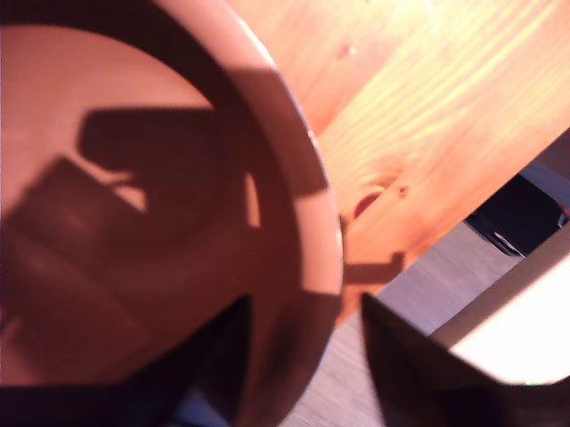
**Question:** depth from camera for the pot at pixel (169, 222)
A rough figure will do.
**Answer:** 0.19 m

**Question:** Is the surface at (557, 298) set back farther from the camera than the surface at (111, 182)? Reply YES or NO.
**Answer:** YES

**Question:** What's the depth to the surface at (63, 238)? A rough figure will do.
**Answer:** 0.19 m

